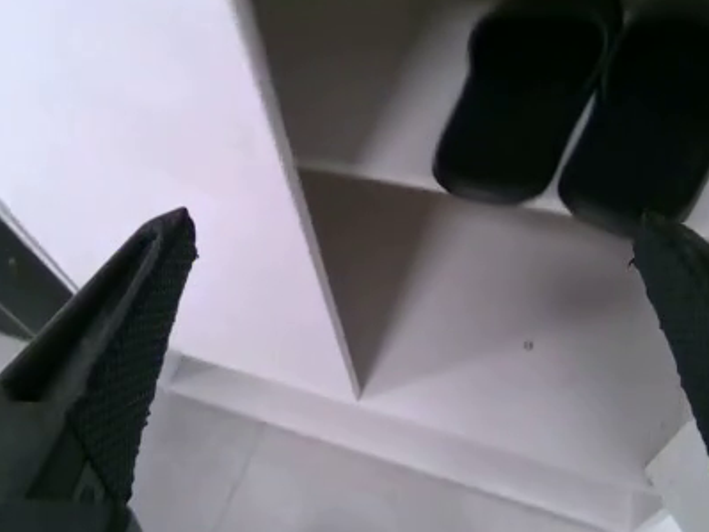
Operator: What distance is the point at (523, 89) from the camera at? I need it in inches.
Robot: 13.4 in
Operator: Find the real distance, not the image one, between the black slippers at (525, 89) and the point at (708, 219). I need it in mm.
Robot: 125 mm
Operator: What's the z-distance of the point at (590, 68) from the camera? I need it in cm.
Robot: 33.9 cm
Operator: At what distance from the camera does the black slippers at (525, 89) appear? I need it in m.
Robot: 0.339 m
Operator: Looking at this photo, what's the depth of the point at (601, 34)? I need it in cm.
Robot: 34.0 cm
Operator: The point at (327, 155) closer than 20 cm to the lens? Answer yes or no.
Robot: no
